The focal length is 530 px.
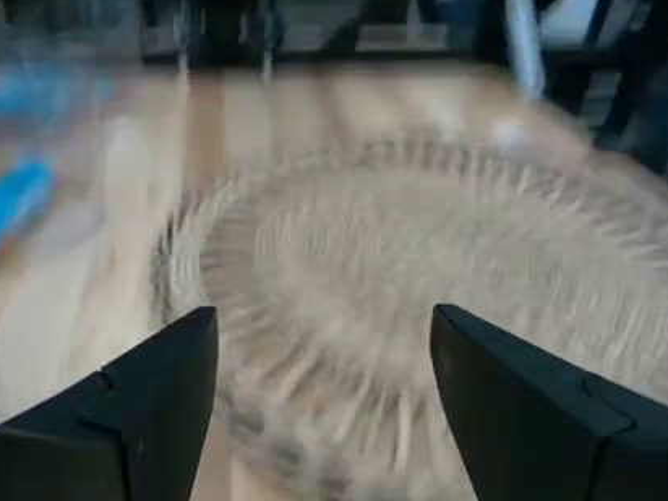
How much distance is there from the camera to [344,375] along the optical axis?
0.260 m

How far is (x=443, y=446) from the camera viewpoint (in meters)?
0.232

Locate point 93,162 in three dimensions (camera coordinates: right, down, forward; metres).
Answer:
(-0.209, -0.076, 0.435)

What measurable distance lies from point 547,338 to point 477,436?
222 mm

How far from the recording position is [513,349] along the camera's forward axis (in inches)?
3.38

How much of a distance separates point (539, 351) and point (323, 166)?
0.371 metres

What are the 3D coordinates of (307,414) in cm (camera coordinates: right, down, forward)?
(-1.3, 7.4, 23.9)

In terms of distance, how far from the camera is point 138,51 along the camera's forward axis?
65.3 centimetres

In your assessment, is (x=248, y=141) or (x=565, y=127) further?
(x=565, y=127)

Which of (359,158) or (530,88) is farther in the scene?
(530,88)

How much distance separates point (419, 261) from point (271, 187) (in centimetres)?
13.4

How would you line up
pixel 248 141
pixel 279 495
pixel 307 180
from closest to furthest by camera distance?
pixel 279 495 < pixel 307 180 < pixel 248 141

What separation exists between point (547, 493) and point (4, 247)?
14.12 inches

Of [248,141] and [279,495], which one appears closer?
[279,495]

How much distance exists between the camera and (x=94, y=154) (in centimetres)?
45.0

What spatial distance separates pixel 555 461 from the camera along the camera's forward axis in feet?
0.229

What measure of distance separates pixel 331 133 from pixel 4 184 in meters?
0.293

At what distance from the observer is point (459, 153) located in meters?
0.471

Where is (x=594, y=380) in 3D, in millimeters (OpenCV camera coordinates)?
(35, 18, 76)

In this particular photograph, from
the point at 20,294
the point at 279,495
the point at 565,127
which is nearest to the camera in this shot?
the point at 279,495

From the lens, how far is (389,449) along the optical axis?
22.9cm

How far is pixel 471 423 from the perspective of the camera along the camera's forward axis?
9.2 cm

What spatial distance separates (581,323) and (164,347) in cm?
27.6
